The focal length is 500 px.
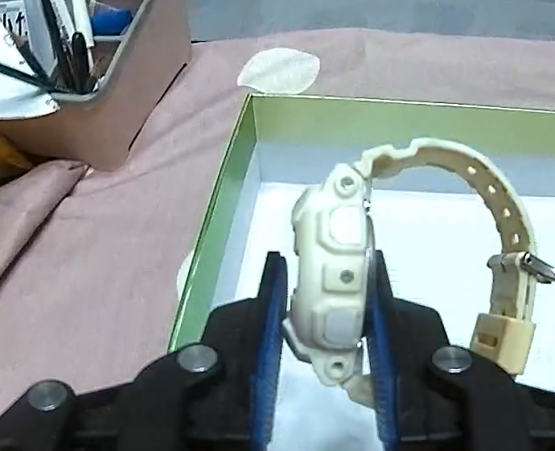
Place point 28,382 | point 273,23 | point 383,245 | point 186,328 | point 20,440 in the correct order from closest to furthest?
point 20,440 < point 186,328 < point 28,382 < point 383,245 < point 273,23

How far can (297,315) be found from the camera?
0.10 meters

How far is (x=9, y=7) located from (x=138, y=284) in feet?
0.78

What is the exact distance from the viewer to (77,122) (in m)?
0.31

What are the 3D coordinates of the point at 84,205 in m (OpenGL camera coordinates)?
(-0.133, 0.010, -0.325)

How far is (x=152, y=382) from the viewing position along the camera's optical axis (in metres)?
0.07

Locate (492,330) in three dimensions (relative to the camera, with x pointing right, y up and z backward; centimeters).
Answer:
(5.1, -2.7, -11.1)

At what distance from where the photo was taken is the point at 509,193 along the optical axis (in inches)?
4.36

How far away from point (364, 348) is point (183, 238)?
0.21 m

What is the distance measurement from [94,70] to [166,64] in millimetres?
80

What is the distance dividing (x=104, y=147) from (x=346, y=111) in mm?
171

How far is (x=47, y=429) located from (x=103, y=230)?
0.858ft

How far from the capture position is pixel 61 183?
0.32 m

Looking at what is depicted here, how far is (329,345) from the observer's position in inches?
3.81

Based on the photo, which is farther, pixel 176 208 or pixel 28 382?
pixel 176 208

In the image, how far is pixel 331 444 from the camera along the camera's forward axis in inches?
8.59

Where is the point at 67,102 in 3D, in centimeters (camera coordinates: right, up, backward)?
(-13.9, 7.5, -29.6)

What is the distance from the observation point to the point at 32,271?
11.44 inches

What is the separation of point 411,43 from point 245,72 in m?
0.16

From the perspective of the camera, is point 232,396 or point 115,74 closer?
point 232,396

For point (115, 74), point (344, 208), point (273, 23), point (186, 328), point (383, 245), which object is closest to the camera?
point (344, 208)

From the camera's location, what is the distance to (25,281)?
0.28 meters
